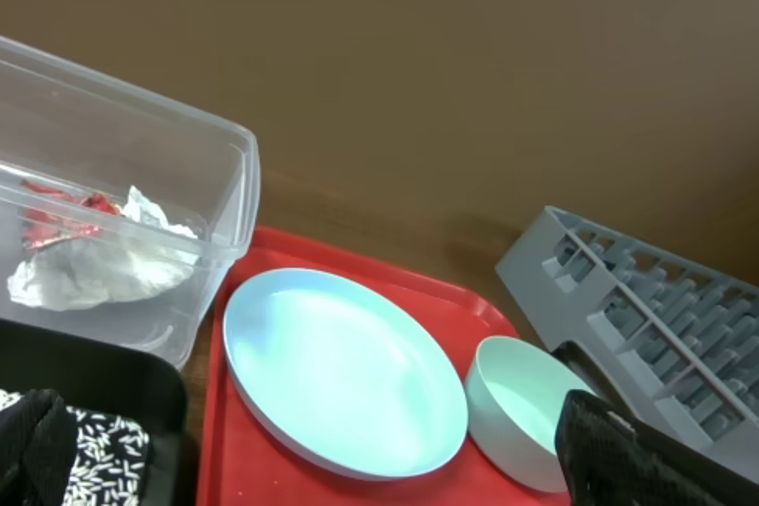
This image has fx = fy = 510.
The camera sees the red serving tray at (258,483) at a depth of 11 in.
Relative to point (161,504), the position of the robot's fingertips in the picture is higher.
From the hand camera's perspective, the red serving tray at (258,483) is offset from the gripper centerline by 6 in down.
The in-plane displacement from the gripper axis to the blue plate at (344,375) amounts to 1 in right and 7 in down.
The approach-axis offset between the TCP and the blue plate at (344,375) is 8 in.
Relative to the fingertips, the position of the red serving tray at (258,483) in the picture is lower.
